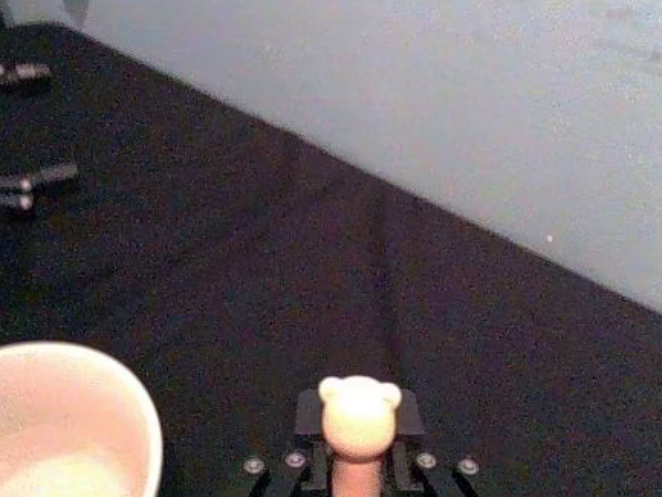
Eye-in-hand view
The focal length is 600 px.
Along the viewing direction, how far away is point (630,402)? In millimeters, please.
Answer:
It's roughly 347 mm from the lens.
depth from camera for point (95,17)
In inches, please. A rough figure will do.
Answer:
Roughly 28 in from the viewpoint.
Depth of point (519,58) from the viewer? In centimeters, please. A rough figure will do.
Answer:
I'd estimate 38 cm.
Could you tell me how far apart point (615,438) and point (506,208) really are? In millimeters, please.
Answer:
Roughly 179 mm.
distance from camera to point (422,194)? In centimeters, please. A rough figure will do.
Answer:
50 cm, roughly.
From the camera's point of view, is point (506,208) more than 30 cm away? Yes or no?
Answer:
yes
